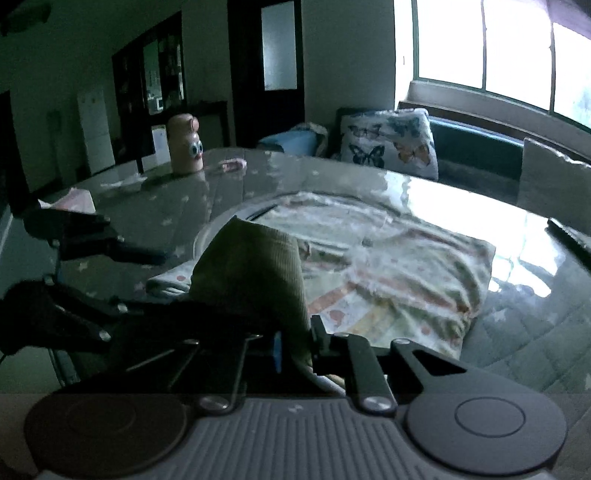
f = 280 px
Q1. Compare the surface at (491, 184) with the surface at (132, 231): which one is closer to the camera?
A1. the surface at (132, 231)

Q2. Is distance camera to the surface at (375, 303) smaller than 0.3 metres?
A2. yes

Q3. Which is closer: the surface at (169, 105), the surface at (483, 97)?
A3. the surface at (483, 97)

Q4. Could you work out the distance between the surface at (501, 330) and the surface at (225, 99)?
A4. 3.04 metres

